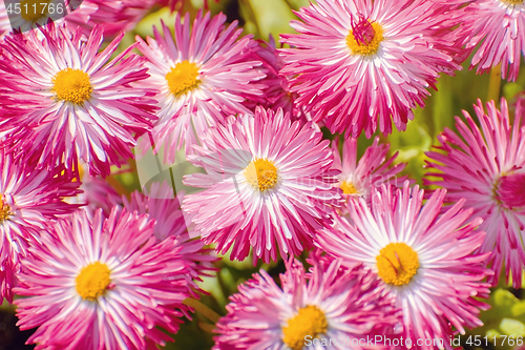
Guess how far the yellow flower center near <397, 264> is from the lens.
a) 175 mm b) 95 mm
a
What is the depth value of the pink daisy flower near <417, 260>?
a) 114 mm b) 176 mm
b
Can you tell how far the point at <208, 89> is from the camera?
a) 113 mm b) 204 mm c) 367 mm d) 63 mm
b
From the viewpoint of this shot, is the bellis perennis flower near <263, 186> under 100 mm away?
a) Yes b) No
b
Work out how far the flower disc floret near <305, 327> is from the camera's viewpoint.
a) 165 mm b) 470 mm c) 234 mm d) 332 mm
a
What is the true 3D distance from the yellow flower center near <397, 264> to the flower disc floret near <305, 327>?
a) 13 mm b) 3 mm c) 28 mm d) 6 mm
c
